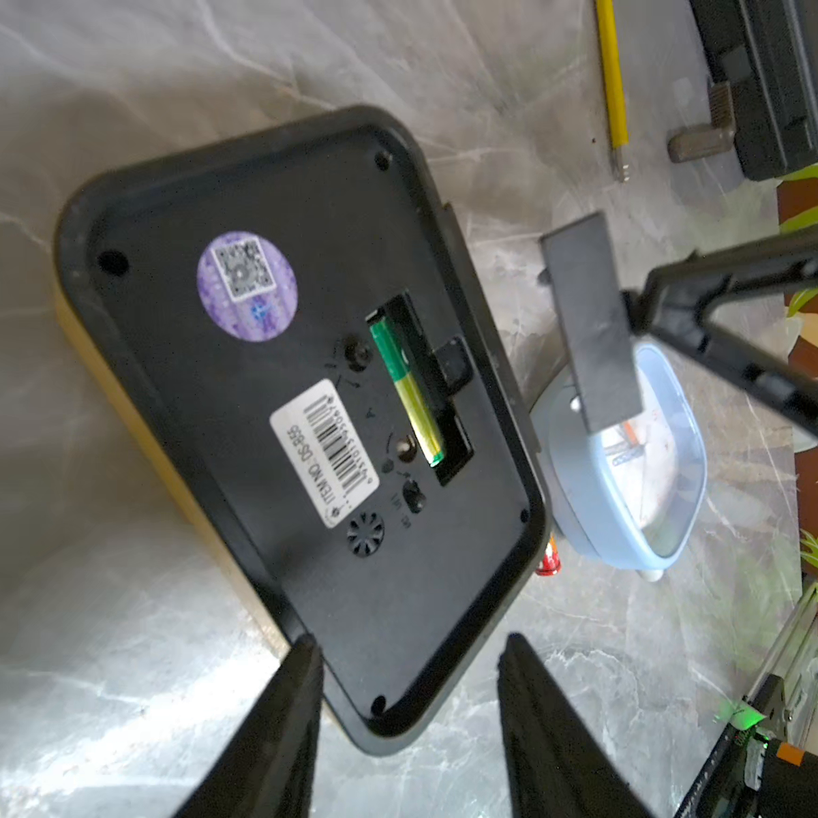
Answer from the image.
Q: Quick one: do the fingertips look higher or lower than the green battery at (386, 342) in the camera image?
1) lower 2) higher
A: 1) lower
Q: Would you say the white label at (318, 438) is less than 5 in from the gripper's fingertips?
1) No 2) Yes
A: 2) Yes
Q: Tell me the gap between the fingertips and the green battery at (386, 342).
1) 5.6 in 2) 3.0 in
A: 2) 3.0 in
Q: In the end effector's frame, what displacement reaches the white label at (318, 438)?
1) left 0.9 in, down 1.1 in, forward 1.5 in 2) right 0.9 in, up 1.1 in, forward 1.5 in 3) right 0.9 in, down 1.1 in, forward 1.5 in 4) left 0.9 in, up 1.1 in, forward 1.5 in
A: 4) left 0.9 in, up 1.1 in, forward 1.5 in
